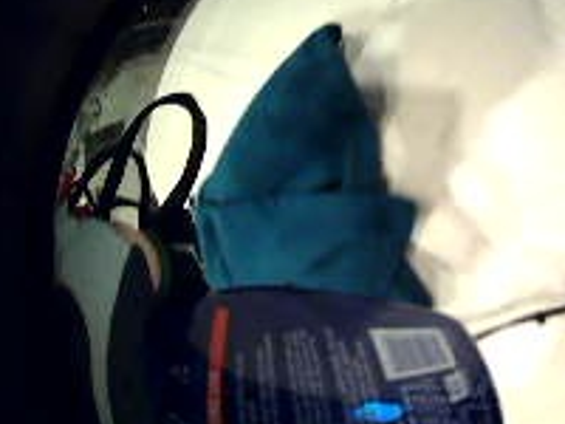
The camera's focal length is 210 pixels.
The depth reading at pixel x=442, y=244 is 5.3 in.
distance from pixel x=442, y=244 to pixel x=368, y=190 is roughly 3.0 in
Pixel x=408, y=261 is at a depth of 6.3 in.
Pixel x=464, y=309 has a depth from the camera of 5.0 in.
